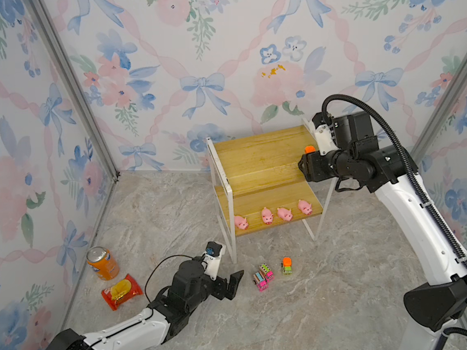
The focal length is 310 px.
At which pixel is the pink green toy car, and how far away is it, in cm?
(265, 270), 92.7 cm
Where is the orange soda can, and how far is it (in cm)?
(100, 259), 86.2 cm
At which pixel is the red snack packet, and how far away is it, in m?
(126, 288), 0.902 m
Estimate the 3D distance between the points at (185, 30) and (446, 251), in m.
0.827
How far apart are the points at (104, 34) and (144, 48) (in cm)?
10.7
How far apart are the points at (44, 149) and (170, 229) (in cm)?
44.0
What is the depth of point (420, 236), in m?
0.486
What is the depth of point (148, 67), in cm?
93.0
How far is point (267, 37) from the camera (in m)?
0.867
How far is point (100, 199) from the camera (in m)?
1.182
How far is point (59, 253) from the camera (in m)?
0.908
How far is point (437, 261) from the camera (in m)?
0.469
